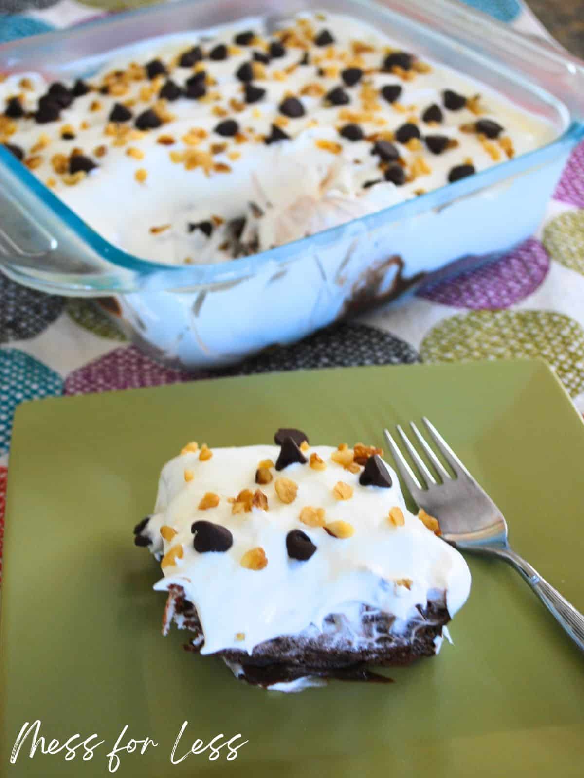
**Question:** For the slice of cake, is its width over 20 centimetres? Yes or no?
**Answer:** no

